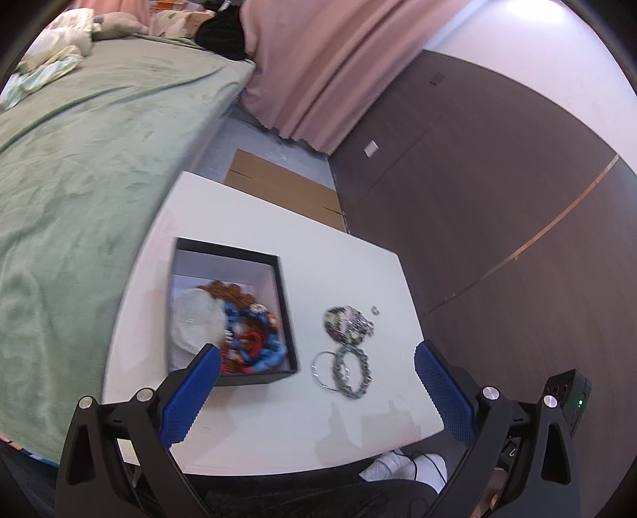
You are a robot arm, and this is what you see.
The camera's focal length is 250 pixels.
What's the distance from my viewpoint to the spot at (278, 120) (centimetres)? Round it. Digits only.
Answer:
143
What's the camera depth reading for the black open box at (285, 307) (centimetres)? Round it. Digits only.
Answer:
22
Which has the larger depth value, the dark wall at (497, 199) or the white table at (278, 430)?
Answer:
dark wall
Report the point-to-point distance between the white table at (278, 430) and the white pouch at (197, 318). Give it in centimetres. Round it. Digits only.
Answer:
13
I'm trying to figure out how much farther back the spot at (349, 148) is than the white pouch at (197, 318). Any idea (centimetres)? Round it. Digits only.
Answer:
135
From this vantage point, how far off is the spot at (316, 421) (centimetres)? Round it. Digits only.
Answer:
22
